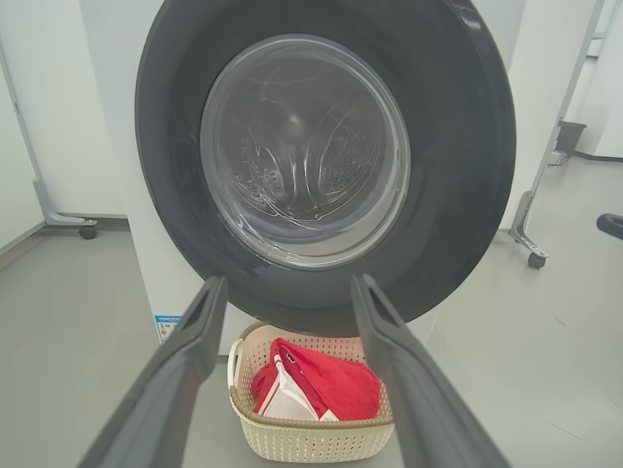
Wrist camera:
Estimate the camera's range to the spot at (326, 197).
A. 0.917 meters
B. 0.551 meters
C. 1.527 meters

B. 0.551 meters

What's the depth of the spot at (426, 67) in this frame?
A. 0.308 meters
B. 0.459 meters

A. 0.308 meters

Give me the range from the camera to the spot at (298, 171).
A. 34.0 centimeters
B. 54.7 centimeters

B. 54.7 centimeters

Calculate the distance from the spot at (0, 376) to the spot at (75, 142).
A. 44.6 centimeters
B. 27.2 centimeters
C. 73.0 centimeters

C. 73.0 centimeters

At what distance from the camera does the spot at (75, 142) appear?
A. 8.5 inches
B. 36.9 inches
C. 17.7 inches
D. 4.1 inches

B. 36.9 inches

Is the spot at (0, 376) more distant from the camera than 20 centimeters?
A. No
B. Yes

B. Yes

